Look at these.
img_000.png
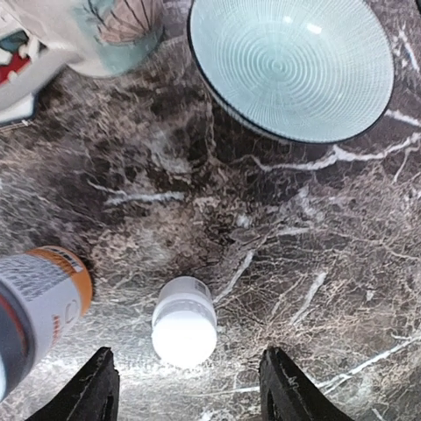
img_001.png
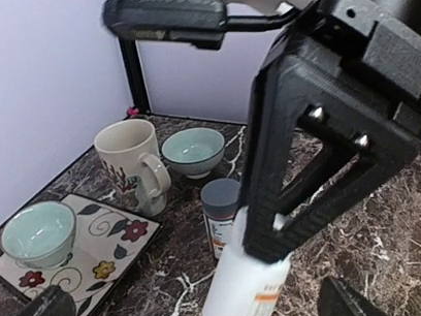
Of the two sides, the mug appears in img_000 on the left.
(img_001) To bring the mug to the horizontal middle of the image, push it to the right.
